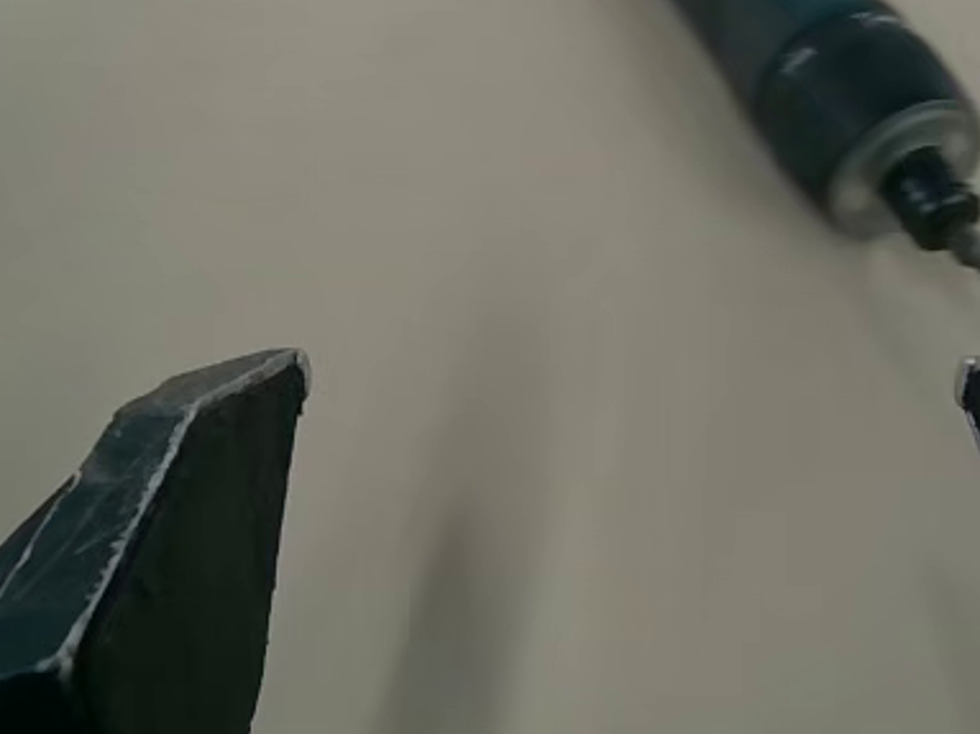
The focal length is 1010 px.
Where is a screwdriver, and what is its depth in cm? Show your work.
Position in the image: (848, 95)
Opposite edges: (770, 147), (906, 27)
Apparent size = √((906 - 770)² + (147 - 27)²) = 181 px
Physical size ≈ 3.4 cm
Depth = focal length × physical size / apparent size = 1010 × 3.4 / 181 = 19.0 cm
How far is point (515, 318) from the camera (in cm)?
16.8
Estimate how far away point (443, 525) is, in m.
0.140
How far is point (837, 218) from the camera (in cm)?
19.1
